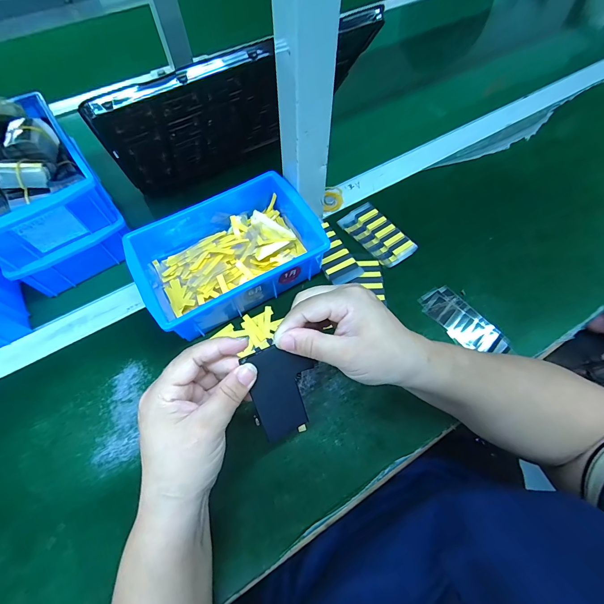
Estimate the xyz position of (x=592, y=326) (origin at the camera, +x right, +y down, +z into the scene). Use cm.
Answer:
(83.7, 7.2, 90.7)

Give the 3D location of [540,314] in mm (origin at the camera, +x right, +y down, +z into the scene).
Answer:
(283, 15, 374)

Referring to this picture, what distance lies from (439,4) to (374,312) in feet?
5.631

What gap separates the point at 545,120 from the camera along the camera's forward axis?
54.2 cm

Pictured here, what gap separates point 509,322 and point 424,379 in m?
0.212

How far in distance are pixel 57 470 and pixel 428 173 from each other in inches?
23.01

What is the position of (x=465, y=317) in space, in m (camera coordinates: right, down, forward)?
(0.193, 0.019, 0.371)

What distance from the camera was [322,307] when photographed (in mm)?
228

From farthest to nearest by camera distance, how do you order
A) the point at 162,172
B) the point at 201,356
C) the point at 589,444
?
the point at 162,172, the point at 589,444, the point at 201,356

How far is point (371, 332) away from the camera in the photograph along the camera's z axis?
0.215 metres

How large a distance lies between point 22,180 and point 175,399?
0.944 ft

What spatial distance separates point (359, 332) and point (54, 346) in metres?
0.356

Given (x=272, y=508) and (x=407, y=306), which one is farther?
(x=407, y=306)

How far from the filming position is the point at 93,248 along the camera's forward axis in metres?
0.375

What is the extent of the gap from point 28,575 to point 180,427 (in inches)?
8.75

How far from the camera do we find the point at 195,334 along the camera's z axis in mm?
351

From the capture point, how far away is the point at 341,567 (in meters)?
0.251

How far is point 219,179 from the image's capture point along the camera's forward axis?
56.6 centimetres

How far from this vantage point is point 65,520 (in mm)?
283

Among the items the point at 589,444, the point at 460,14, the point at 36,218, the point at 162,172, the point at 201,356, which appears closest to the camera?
the point at 201,356

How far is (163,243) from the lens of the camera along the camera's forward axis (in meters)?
0.397

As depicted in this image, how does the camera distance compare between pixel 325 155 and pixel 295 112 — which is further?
pixel 325 155

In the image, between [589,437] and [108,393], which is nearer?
[589,437]
